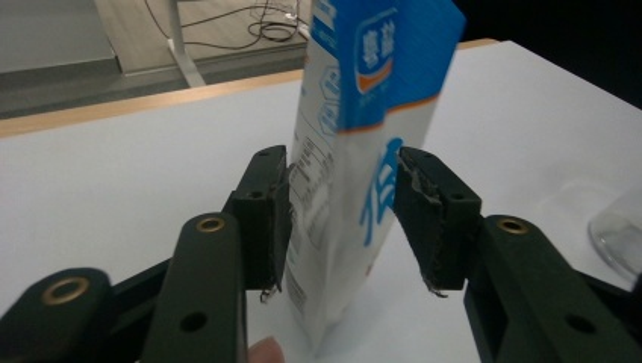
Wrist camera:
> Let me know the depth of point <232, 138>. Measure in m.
About 0.299 m.
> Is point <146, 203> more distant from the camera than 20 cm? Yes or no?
Yes.
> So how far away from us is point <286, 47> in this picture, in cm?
About 184.0 cm.
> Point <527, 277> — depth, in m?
About 0.060 m.
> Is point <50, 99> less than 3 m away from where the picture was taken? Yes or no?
Yes.
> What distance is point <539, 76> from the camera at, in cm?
About 48.4 cm.
